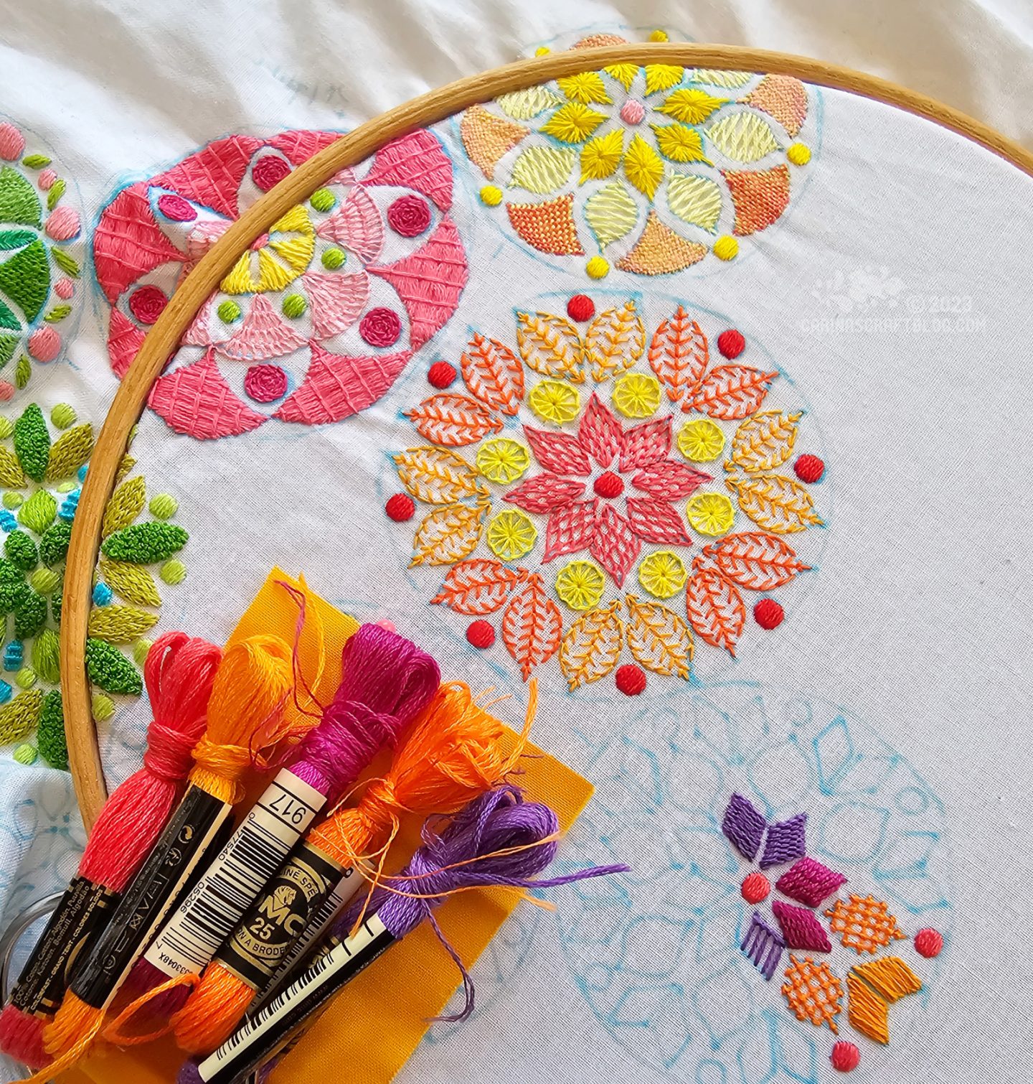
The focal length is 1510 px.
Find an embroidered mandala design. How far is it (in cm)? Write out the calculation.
Pixel: (607, 487)
Endpoints: (393, 461), (818, 512)
Span in the image = sqrt((818 - 393)^2 + (512 - 461)^2) = 428 px
Actual span ≈ 9.6 cm
Depth = focal length * actual span / span in the image = 1510 * 9.6 / 428 = 33.9 cm
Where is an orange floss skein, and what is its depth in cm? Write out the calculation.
Pixel: (361, 835)
Endpoints: (176, 1039), (533, 682)
Span in the image = sqrt((533 - 176)^2 + (1039 - 682)^2) = 505 px
Actual span ≈ 10.3 cm
Depth = focal length * actual span / span in the image = 1510 * 10.3 / 505 = 30.8 cm
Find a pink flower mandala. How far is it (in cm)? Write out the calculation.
Pixel: (285, 281)
Endpoints: (110, 320), (460, 242)
Span in the image = sqrt((460 - 110)^2 + (320 - 242)^2) = 359 px
Actual span ≈ 8.2 cm
Depth = focal length * actual span / span in the image = 1510 * 8.2 / 359 = 34.5 cm
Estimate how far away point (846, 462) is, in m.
0.338
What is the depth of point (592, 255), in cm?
34.6
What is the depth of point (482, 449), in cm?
33.7
